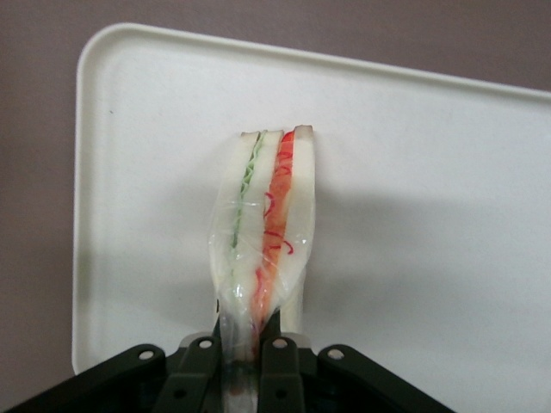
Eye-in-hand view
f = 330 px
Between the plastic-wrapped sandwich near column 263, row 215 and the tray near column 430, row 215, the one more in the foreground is the plastic-wrapped sandwich.
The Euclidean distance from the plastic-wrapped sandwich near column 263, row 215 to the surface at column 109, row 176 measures 134 millimetres.
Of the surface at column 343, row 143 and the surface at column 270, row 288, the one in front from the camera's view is the surface at column 270, row 288.
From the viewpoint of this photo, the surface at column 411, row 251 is 229 millimetres away.
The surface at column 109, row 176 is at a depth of 224 millimetres.
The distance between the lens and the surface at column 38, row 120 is 220 millimetres.
